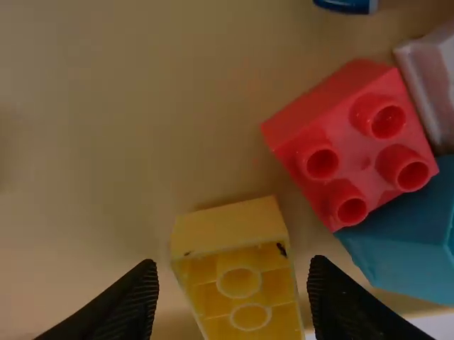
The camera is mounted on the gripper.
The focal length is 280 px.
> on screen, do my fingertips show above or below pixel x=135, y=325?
above
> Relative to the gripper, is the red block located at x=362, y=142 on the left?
no
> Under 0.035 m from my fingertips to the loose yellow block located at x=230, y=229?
yes
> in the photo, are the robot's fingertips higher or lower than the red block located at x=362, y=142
lower
